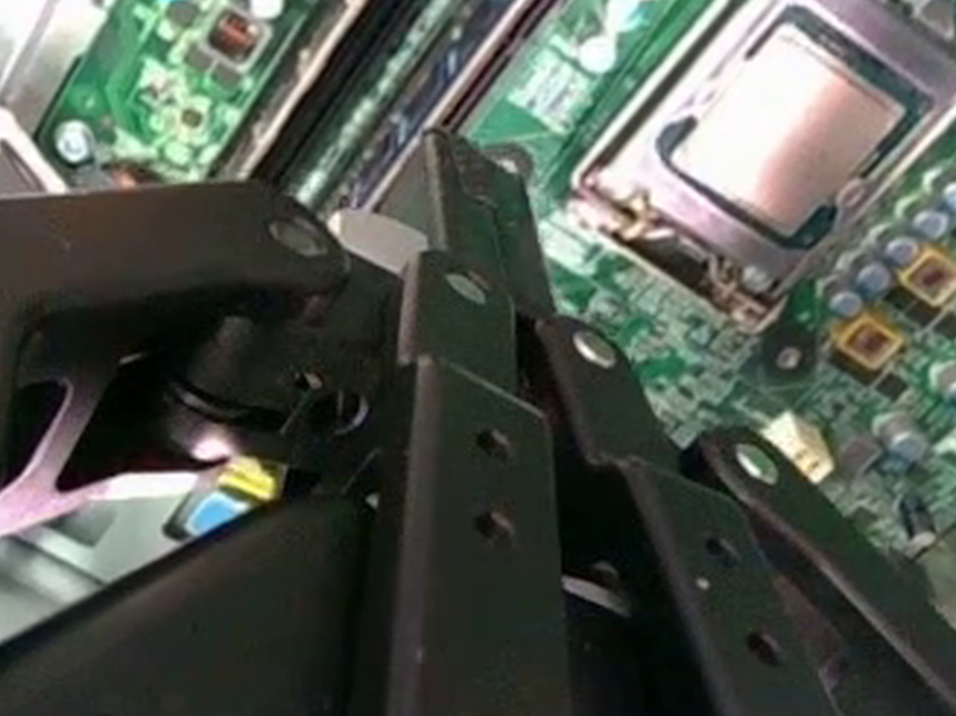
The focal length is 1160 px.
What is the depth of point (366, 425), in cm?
10.8
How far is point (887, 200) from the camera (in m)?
0.223
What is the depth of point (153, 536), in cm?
29.6
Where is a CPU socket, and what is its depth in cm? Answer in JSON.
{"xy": [773, 130], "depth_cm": 21.6}
